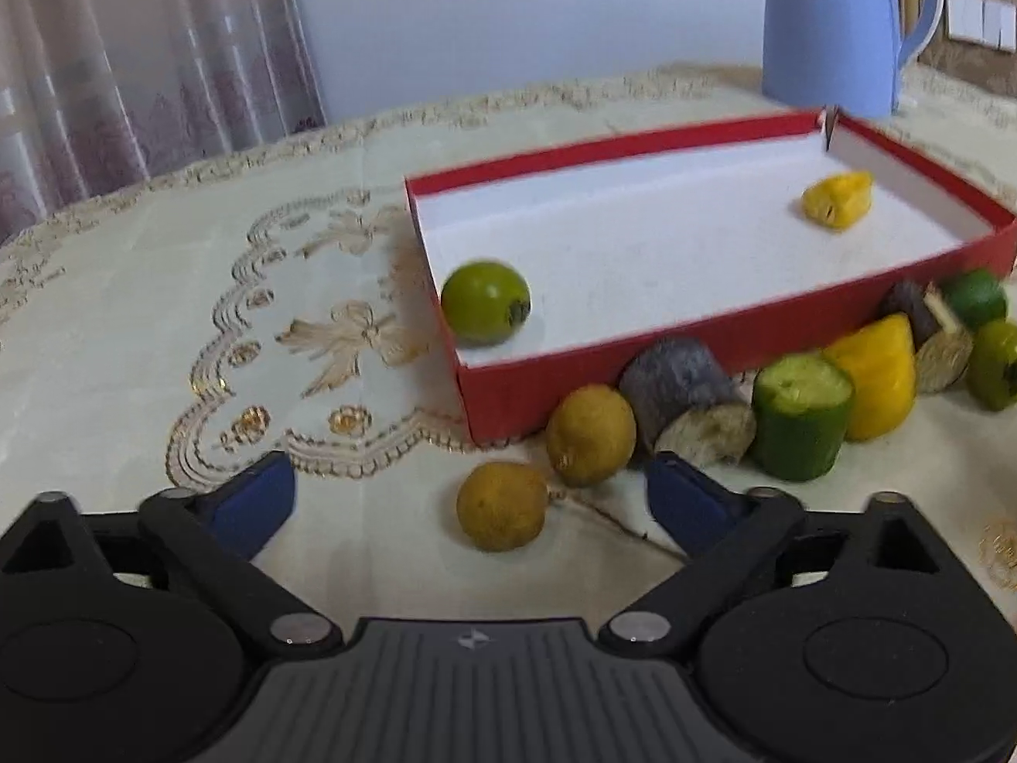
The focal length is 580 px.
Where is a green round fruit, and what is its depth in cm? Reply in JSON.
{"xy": [486, 302], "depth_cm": 23.1}
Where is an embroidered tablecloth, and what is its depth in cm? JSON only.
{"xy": [128, 346], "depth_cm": 29.3}
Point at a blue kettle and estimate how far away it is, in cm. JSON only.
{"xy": [834, 1], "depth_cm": 40.8}
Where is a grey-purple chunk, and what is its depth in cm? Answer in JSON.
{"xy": [687, 412], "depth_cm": 16.0}
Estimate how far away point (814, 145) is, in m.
0.362
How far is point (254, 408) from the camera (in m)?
0.234
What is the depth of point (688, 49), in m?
1.060
